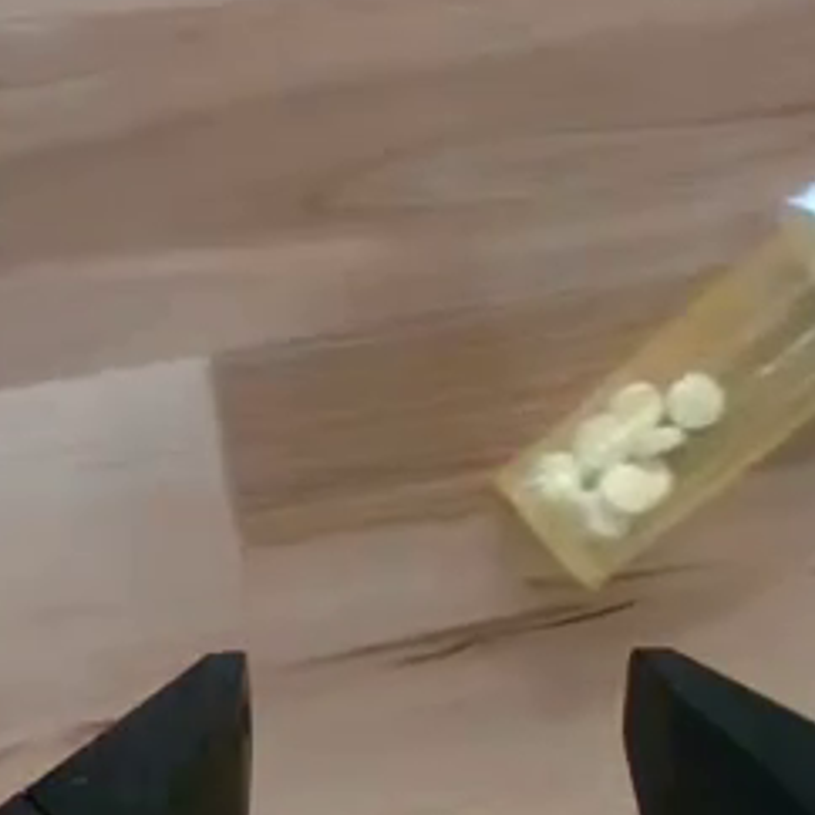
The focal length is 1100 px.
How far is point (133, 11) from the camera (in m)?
0.165
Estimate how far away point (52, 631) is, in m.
0.181
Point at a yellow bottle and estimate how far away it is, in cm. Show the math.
Location: (729, 378)
Edges: (673, 317), (771, 449)
Apparent size = sqrt((771 - 673)^2 + (449 - 317)^2) = 164 px
True size ≈ 2.5 cm
Distance from the camera = focal length * true size / apparent size = 1100 * 2.5 / 164 = 16.8 cm
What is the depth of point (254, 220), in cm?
17.0
